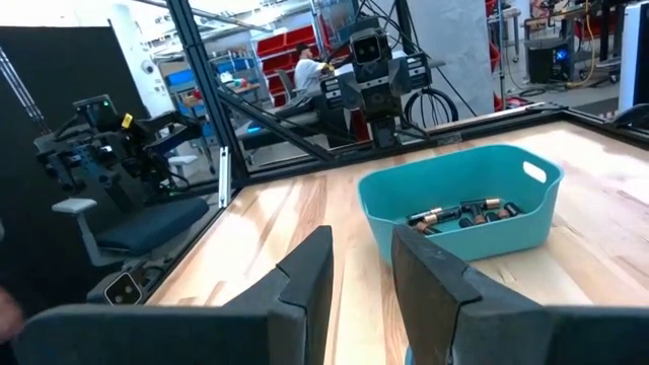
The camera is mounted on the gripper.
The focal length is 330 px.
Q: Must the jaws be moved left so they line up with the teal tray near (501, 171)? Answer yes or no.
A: No
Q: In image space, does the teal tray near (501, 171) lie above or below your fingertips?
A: Above
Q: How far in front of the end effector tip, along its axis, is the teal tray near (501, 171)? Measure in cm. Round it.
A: 31 cm
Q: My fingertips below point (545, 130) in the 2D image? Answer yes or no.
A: Yes
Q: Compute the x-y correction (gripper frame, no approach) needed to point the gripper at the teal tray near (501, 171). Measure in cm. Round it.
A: Right 21 cm, then down 8 cm
